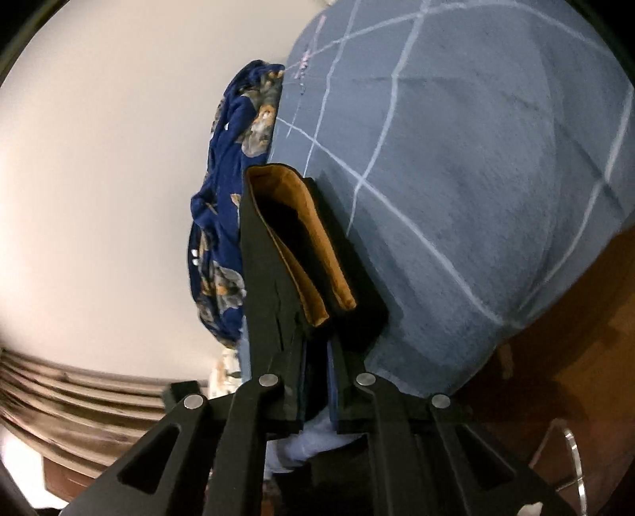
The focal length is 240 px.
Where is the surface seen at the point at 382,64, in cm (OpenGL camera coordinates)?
(4.3, 13.2, -11.1)

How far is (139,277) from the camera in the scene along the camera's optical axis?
2.556 ft

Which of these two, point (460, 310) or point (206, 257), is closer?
point (460, 310)

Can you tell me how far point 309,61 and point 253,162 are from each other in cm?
27.5

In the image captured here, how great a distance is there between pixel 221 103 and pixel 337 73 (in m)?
0.482

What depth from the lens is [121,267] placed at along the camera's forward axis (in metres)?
0.726

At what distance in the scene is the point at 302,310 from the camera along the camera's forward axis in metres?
0.111

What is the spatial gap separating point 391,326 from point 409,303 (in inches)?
0.70

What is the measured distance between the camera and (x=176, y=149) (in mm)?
565

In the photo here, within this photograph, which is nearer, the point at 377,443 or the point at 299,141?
the point at 377,443

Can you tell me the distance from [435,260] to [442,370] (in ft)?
0.149

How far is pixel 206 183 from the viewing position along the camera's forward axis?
56.2cm

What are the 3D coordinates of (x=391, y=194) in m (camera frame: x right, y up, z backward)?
(0.038, 0.038, -0.116)

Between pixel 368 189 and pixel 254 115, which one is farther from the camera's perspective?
pixel 254 115

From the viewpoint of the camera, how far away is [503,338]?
0.068 metres

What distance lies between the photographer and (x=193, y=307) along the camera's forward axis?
0.937 meters

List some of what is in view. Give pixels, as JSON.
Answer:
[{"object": "pants", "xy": [274, 286]}]

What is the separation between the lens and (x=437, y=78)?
0.245 ft
